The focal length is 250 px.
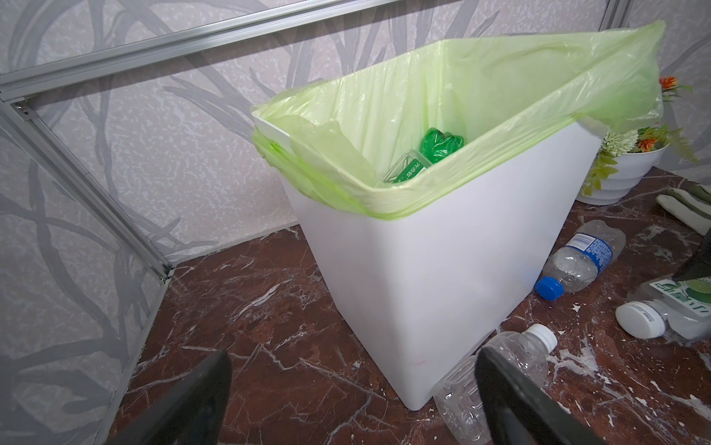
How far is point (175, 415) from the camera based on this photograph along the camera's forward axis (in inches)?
2.62

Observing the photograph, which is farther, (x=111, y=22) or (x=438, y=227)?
(x=111, y=22)

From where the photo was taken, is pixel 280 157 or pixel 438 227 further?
pixel 280 157

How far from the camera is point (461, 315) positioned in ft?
0.76

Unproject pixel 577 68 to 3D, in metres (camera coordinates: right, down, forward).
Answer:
(0.214, -0.138, 0.239)

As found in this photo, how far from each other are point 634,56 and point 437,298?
20.7cm

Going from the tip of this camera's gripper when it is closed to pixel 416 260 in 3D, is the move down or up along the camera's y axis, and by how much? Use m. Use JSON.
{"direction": "up", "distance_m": 0.031}

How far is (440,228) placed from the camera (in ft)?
0.45

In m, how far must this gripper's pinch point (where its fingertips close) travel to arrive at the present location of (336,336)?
0.33

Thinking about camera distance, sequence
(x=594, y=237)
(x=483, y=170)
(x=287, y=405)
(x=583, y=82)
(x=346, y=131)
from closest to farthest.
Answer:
(x=483, y=170), (x=583, y=82), (x=346, y=131), (x=287, y=405), (x=594, y=237)

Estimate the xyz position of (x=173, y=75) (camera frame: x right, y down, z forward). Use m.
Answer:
(-0.326, -0.247, 0.448)

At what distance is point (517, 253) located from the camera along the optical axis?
0.25 meters

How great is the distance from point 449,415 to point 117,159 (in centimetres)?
69.1

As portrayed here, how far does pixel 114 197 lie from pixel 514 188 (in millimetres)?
716

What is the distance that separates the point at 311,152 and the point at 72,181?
59.6 centimetres

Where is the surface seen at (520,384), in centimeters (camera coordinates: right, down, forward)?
(4.8, 4.4, 7.3)

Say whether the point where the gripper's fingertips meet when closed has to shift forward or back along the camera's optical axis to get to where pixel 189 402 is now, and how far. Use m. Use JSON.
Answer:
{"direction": "back", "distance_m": 0.022}

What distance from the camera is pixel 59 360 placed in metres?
0.39

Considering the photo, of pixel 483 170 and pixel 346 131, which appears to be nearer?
pixel 483 170

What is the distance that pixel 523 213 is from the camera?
0.20 meters

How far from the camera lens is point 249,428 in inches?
12.99

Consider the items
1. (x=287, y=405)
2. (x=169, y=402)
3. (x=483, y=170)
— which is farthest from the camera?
(x=287, y=405)

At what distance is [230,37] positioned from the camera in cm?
41.3

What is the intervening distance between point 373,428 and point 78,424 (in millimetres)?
467

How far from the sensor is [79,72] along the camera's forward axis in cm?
39.9

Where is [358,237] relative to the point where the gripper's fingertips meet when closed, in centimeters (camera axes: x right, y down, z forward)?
(0.3, -4.2, 5.6)

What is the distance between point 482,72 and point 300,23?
1.021 ft
